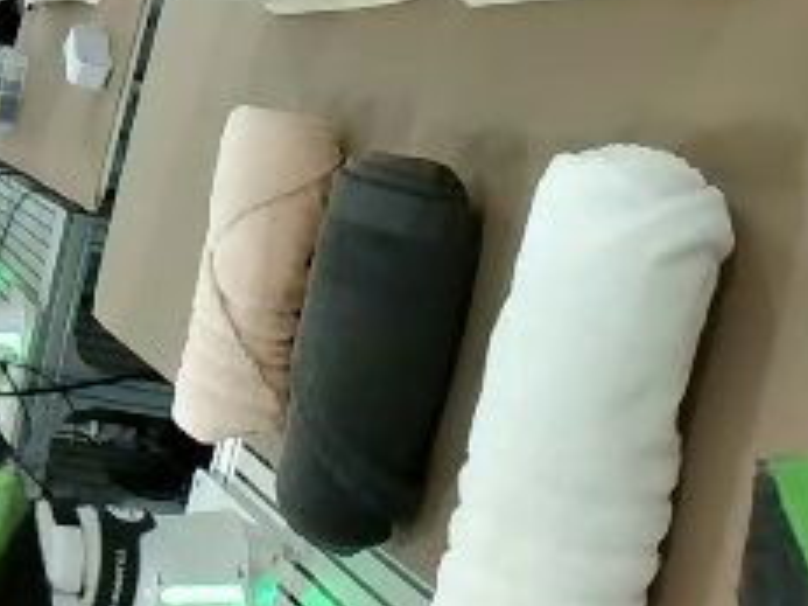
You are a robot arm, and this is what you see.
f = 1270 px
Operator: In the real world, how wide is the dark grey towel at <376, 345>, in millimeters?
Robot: About 83 mm.
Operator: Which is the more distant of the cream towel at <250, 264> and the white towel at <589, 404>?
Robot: That would be the cream towel.
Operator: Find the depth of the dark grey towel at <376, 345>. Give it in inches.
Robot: It's roughly 24.9 in from the lens.
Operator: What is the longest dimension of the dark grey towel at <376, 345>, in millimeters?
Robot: 211 mm or so.
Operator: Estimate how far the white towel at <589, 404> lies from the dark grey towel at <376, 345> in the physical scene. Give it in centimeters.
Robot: The distance is about 18.4 cm.
